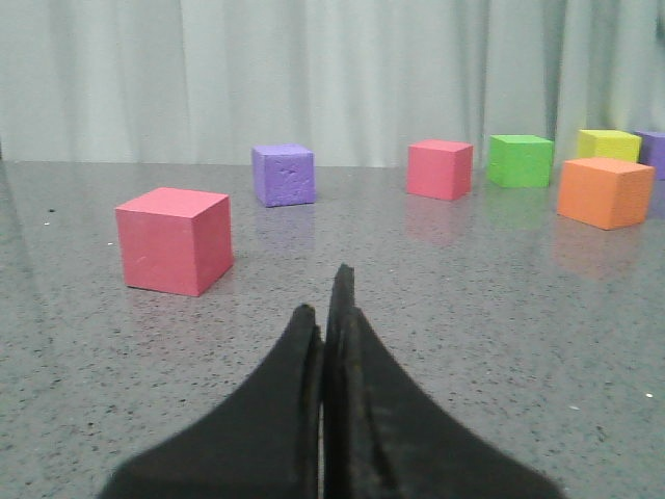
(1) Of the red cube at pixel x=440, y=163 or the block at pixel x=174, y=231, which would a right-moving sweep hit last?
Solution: the red cube
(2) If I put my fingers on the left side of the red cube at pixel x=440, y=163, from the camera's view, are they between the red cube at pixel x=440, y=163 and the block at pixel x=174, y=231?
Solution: yes
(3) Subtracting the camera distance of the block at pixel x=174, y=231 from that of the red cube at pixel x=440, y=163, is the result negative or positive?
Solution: positive
